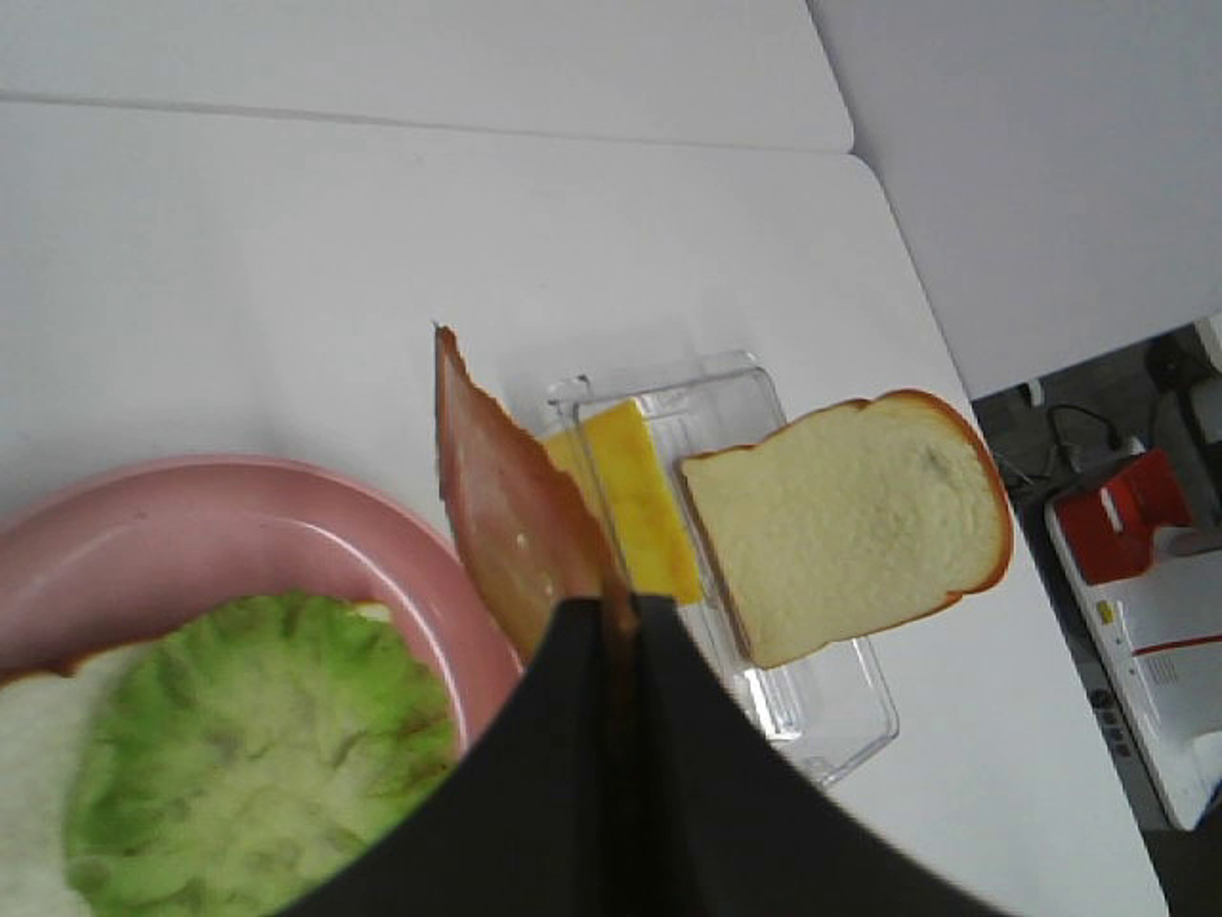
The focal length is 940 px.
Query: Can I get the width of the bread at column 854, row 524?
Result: 0.134 m
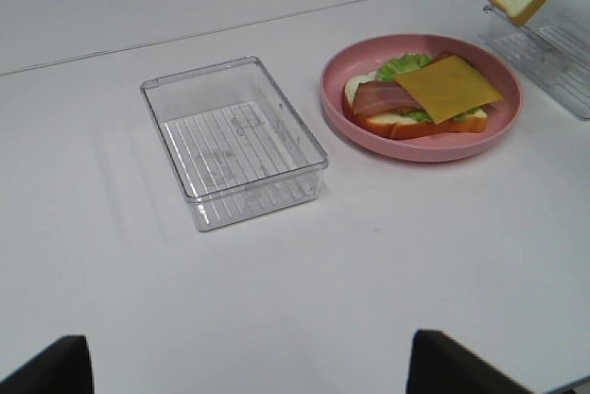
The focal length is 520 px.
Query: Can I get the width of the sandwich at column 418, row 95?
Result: 0.156 m
